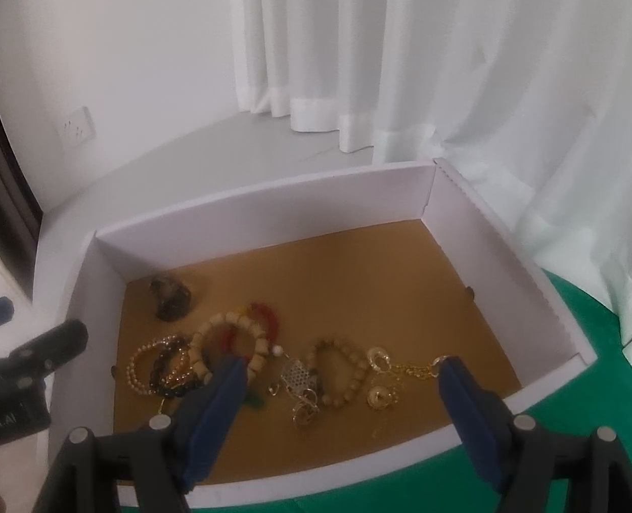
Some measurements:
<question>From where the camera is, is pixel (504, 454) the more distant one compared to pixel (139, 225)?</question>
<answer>No</answer>
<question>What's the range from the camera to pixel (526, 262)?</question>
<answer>24.9 cm</answer>
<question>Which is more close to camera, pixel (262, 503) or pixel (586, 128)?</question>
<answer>Pixel (262, 503)</answer>
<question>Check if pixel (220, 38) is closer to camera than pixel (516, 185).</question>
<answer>No</answer>
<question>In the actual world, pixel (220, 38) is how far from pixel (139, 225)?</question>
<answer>63.7 cm</answer>
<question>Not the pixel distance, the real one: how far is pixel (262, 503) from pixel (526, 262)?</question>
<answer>29.8 cm</answer>
